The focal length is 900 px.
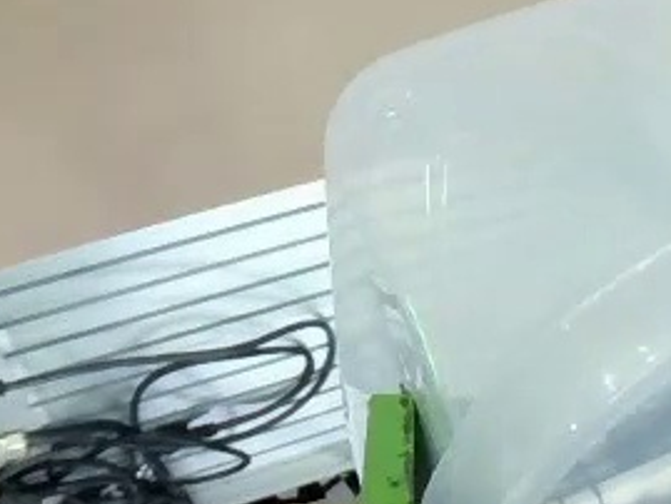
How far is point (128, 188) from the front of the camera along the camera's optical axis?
40.4 cm

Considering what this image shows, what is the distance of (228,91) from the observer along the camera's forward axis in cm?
39.5

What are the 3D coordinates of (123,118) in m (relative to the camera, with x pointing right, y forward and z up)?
(-0.091, 0.380, 0.057)

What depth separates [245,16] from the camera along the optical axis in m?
0.375

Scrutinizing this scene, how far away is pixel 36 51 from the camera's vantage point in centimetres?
34.1

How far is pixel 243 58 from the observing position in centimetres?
38.7

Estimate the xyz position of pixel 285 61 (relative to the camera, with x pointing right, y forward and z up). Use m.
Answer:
(-0.023, 0.399, 0.085)

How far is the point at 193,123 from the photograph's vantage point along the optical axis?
39.8cm

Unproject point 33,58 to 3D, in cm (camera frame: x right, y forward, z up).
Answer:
(-12.1, 34.4, 7.7)

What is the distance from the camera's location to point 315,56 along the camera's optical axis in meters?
0.405

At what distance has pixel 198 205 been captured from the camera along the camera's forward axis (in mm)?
428

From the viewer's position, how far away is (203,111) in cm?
39.6
